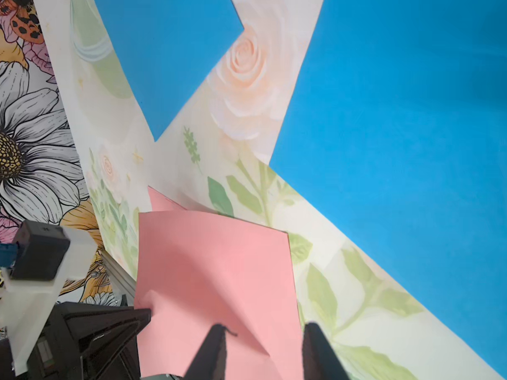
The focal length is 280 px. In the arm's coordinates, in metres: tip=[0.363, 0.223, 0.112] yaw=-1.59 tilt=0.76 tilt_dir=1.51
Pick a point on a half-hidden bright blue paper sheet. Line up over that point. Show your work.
Half-hidden bright blue paper sheet: at (163, 3)
Where the gripper would land: (387, 210)
Offset right in the picture ~ -0.212 m
Offset up in the picture ~ 0.106 m
Picture right, in the arm's axes = (cos(yaw), sin(yaw)) = (cos(-1.59), sin(-1.59)) = (-0.019, -1.000)
Picture up, in the arm's axes = (-sin(yaw), cos(yaw)) = (1.000, -0.019)
Move = offset right * picture right + offset up * picture up = -0.212 * (-0.019, -1.000) + 0.106 * (1.000, -0.019) = (0.110, 0.210) m
Target = tip + move = (0.363, 0.223) + (0.110, 0.210) = (0.473, 0.433) m
Length of the move = sqrt(0.110**2 + 0.210**2) = 0.237 m
Lined up before the move (within 0.02 m)? 0.237 >= 0.02, so no
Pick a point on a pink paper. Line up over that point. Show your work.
Pink paper: at (214, 263)
Where the gripper would land: (387, 210)
Offset right in the picture ~ -0.158 m
Offset up in the picture ~ -0.125 m
Picture right, in the arm's axes = (cos(yaw), sin(yaw)) = (cos(-1.59), sin(-1.59)) = (-0.019, -1.000)
Picture up, in the arm's axes = (-sin(yaw), cos(yaw)) = (1.000, -0.019)
Move = offset right * picture right + offset up * picture up = -0.158 * (-0.019, -1.000) + (-0.125) * (1.000, -0.019) = (-0.122, 0.160) m
Target = tip + move = (0.363, 0.223) + (-0.122, 0.160) = (0.241, 0.383) m
Length of the move = sqrt((-0.122)**2 + 0.160**2) = 0.201 m
Lined up before the move (within 0.02 m)? 0.201 >= 0.02, so no
